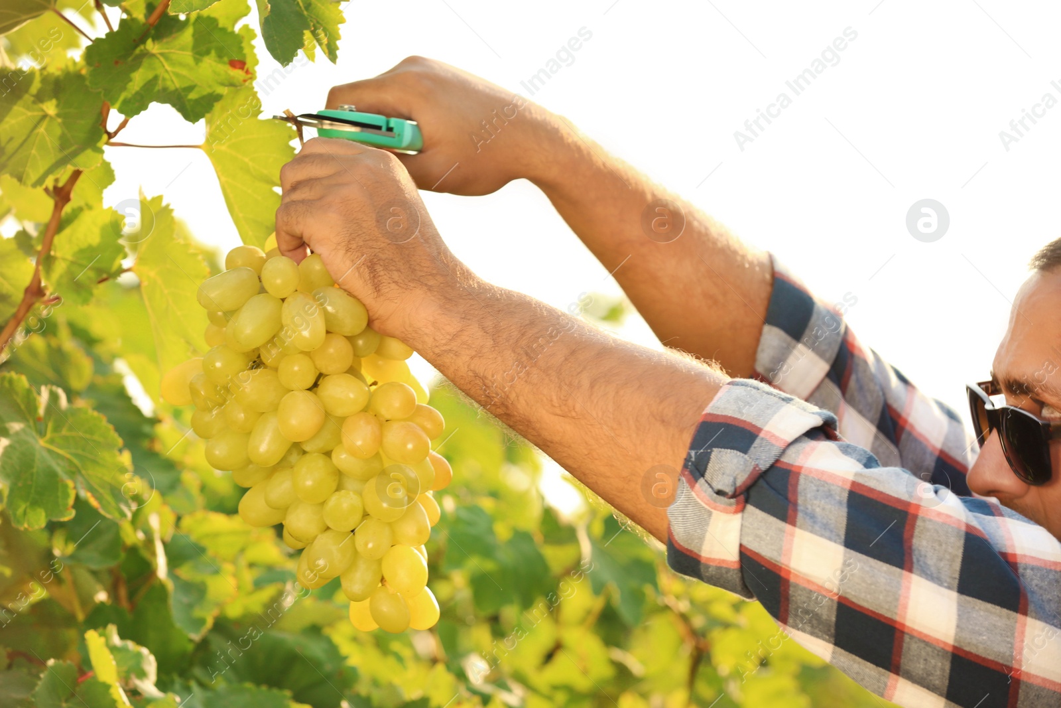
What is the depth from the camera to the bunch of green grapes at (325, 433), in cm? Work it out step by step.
Edge pixels: (232, 250), (427, 628)
True size across the view ≈ 25.5 cm
Apparent size = √((427 − 232)² + (628 − 250)²) = 425 px
Focal length ≈ 3500 px
Depth = focal length × true size / apparent size = 3500 × 25.5 / 425 = 210.0 cm
